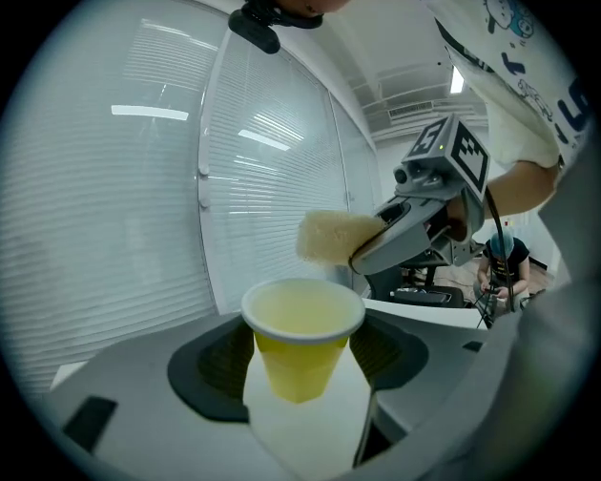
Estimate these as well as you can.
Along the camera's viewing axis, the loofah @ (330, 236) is 114 millimetres out.
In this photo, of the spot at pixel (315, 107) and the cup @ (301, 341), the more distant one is the spot at pixel (315, 107).
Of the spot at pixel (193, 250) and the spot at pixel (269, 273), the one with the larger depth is the spot at pixel (269, 273).
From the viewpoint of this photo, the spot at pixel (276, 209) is 587 millimetres away.
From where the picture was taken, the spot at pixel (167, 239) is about 297 millimetres away.
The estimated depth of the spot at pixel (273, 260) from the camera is 576 millimetres.
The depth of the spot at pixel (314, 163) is 801 millimetres.
